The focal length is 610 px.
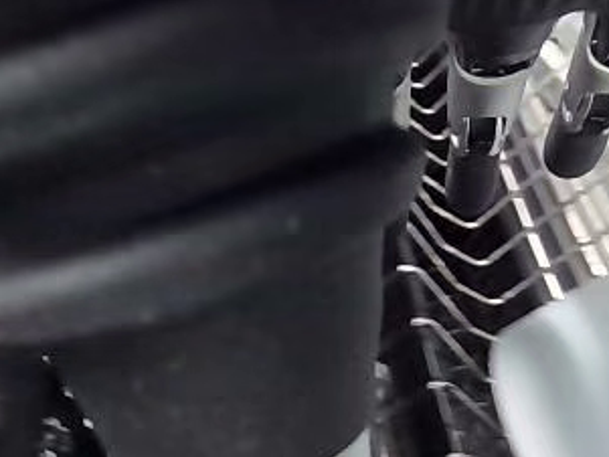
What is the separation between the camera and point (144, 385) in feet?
0.185

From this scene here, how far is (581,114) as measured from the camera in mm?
158

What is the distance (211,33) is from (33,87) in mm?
14

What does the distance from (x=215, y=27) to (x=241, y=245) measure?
1.6 cm

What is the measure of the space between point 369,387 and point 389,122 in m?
0.028

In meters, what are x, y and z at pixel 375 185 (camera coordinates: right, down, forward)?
(0.006, -0.004, 0.056)

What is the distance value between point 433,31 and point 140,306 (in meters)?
0.036

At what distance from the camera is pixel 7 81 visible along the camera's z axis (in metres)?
0.049

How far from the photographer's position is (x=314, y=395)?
2.36 inches

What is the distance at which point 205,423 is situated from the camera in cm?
5.8

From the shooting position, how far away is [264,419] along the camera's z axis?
0.059 meters

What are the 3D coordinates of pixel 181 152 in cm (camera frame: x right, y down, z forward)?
(-1.0, -0.6, 5.1)

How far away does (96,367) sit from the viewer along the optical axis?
0.185ft

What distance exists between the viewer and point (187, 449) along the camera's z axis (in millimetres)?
59

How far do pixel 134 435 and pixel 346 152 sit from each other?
34 mm

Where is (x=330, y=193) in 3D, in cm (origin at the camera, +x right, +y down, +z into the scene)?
(0.2, -0.3, 5.4)

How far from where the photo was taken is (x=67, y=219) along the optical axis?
0.176 ft
